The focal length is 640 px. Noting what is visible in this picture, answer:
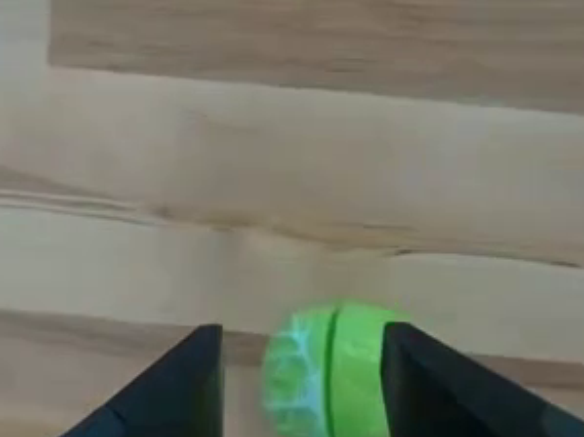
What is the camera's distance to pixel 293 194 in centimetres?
22.3

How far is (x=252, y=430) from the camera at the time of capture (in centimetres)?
23.5

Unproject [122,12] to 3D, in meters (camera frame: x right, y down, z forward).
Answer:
(-0.058, -0.070, 0.214)

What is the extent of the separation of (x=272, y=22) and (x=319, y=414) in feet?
0.423

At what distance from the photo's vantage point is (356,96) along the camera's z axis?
0.219 m

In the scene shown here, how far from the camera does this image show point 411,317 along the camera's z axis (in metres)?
0.230

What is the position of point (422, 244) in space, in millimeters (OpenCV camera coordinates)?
(46, 9, 227)

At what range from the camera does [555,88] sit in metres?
0.221

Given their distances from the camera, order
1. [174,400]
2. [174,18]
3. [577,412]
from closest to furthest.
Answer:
[174,400], [174,18], [577,412]

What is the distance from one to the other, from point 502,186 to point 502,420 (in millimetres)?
165

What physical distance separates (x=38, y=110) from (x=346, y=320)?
128mm

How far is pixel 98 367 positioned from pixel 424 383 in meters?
0.174

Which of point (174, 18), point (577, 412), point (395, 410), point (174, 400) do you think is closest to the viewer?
point (174, 400)

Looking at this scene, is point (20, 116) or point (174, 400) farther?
point (20, 116)

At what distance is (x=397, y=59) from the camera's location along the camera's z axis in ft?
0.714

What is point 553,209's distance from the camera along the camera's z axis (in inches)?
8.91

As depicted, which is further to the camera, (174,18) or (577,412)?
(577,412)

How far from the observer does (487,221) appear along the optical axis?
0.226 meters

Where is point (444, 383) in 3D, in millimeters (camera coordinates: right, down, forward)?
(19, 21, 81)

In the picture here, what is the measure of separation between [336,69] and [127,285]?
0.106 meters

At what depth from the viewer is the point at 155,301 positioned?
22.7 cm

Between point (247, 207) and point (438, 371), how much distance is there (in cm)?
14.5
